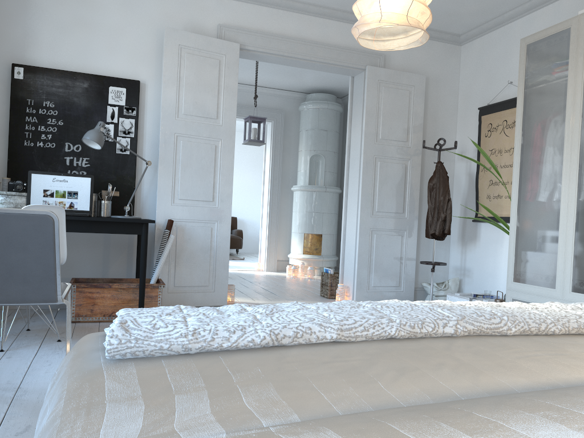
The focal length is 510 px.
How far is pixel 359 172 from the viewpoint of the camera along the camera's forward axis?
5004 millimetres

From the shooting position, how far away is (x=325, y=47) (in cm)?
480

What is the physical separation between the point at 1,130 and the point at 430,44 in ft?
13.4

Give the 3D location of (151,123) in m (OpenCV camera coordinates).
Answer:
(-1.19, -0.89, 4.32)

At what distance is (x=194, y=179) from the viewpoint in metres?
4.32

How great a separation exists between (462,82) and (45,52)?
3976 mm

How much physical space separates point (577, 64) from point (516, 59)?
1.60m

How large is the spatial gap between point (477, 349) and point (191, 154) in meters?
3.62

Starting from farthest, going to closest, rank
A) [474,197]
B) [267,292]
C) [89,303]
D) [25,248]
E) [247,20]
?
[267,292] → [474,197] → [247,20] → [89,303] → [25,248]

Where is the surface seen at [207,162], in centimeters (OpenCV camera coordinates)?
(-73, -57, 438)

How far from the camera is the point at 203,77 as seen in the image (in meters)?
4.33

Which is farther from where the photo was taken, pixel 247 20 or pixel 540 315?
pixel 247 20

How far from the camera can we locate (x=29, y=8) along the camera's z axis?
3973 mm

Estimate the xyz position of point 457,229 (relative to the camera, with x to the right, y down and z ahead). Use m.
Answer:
(1.73, 0.01, 5.30)

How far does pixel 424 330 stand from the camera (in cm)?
108

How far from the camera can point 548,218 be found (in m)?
5.67

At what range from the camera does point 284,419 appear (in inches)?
25.9

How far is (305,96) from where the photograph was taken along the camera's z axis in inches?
312

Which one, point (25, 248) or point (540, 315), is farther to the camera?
point (25, 248)

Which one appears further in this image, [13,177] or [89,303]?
[13,177]

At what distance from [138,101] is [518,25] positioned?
346cm

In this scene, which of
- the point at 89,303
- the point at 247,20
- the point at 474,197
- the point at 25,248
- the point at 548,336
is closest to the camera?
the point at 548,336

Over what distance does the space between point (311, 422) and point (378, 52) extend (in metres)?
4.95
